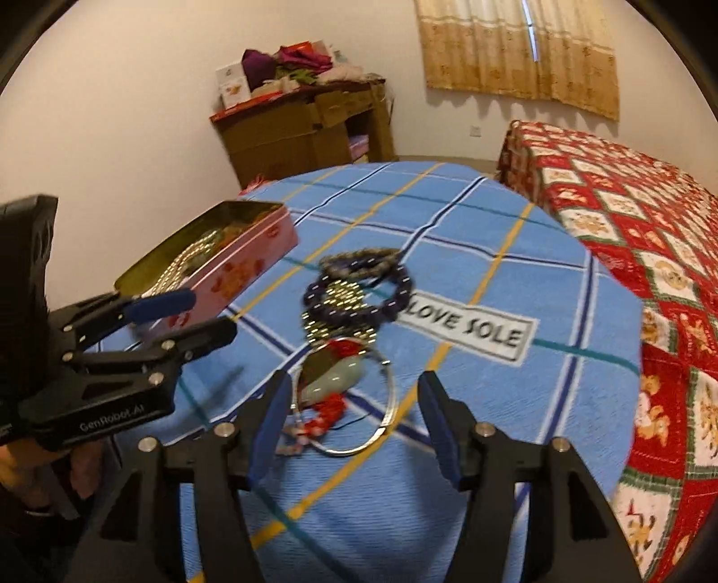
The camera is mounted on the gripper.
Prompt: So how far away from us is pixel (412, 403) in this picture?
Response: 5.5 inches

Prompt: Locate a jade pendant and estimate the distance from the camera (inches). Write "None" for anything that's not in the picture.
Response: (332, 374), 6.2 inches

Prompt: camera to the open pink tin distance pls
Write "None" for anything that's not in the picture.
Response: 9.4 inches

